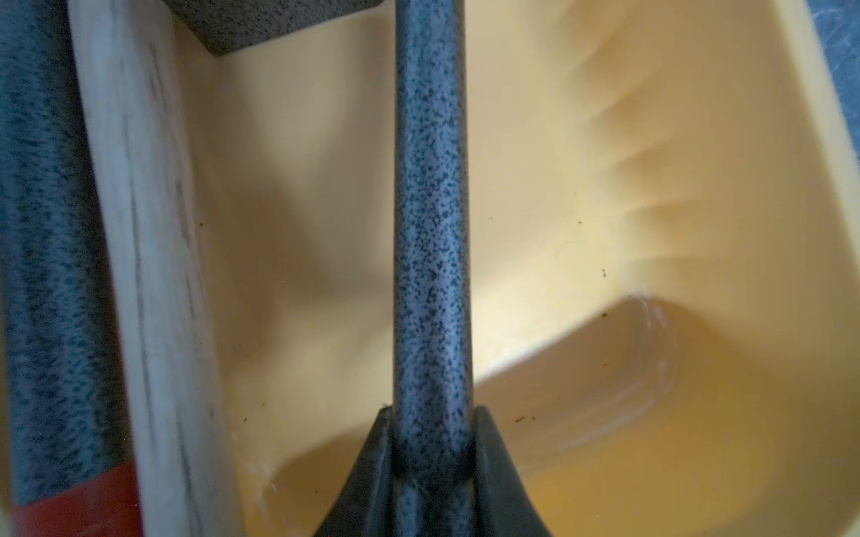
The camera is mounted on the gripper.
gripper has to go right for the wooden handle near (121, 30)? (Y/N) N.
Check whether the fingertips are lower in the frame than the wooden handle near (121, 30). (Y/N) Y.
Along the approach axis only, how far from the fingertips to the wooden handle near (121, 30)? About 0.038 meters, forward only.
